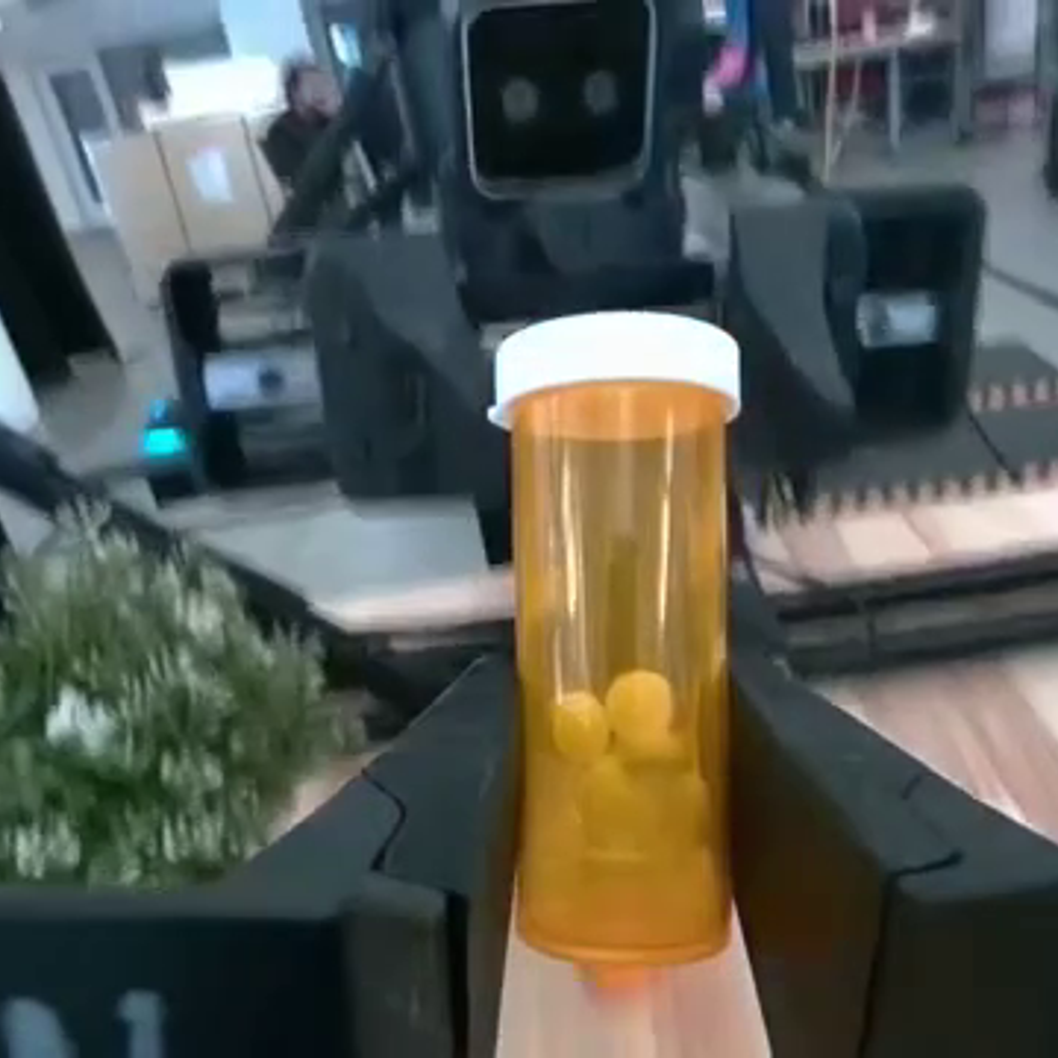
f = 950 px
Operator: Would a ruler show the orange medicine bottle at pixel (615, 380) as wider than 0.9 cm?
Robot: yes
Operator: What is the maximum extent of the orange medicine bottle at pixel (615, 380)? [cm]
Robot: 6.3
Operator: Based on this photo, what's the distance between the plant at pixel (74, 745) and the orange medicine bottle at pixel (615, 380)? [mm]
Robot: 262
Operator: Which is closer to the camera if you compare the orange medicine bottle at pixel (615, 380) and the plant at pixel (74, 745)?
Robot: orange medicine bottle
